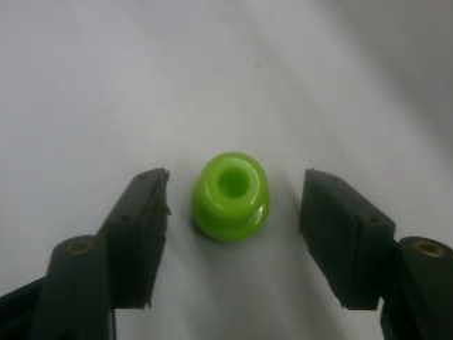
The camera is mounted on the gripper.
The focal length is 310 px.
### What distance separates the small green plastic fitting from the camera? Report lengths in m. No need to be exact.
About 0.10m

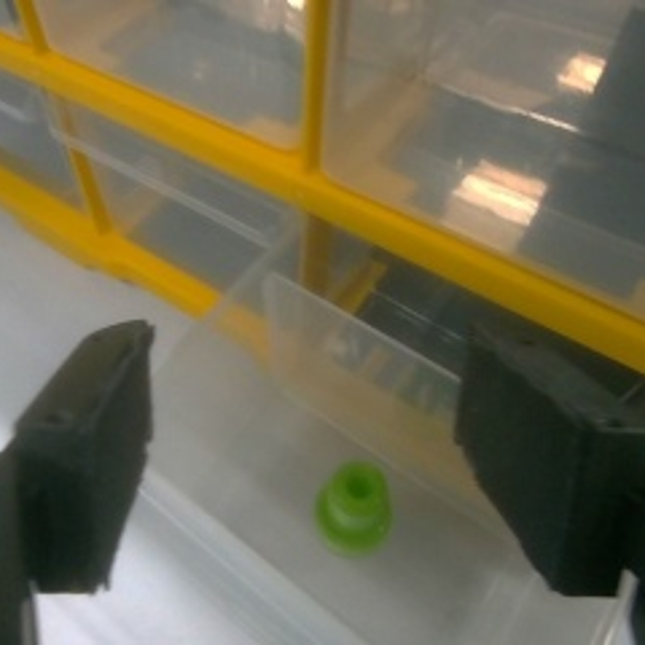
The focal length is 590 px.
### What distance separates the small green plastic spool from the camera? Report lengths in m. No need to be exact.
About 0.18m

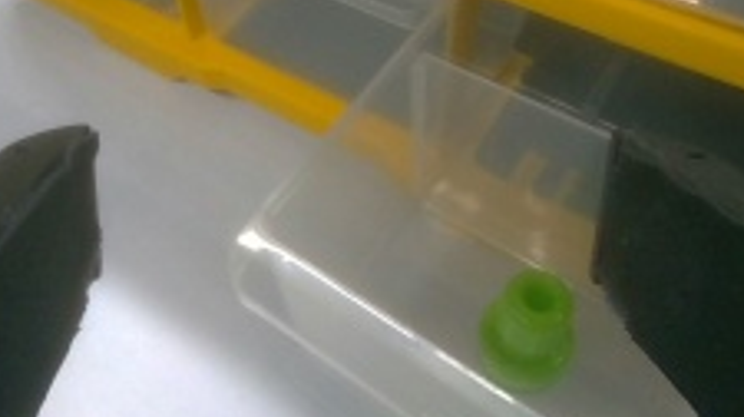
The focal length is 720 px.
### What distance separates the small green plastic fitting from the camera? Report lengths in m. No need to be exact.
About 0.19m

